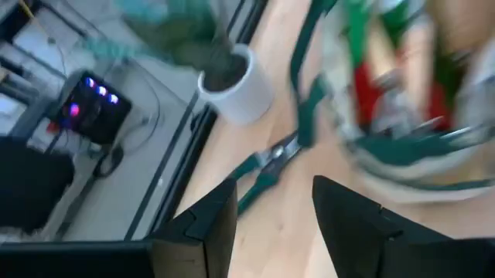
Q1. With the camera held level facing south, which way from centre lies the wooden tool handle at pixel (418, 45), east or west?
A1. West

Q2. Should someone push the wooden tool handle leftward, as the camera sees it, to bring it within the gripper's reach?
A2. Yes

